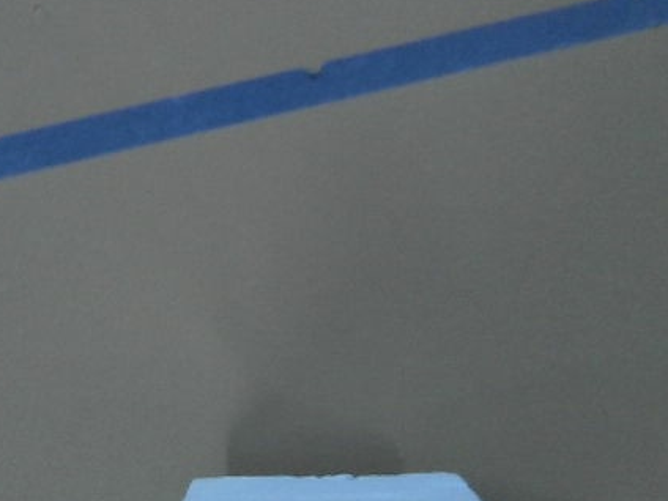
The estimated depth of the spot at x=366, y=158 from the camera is 6.9 inches.
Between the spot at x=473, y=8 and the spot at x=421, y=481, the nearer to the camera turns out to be the spot at x=421, y=481.
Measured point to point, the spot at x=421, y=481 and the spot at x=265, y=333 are 1.9 inches apart.
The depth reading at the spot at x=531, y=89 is 7.1 inches.
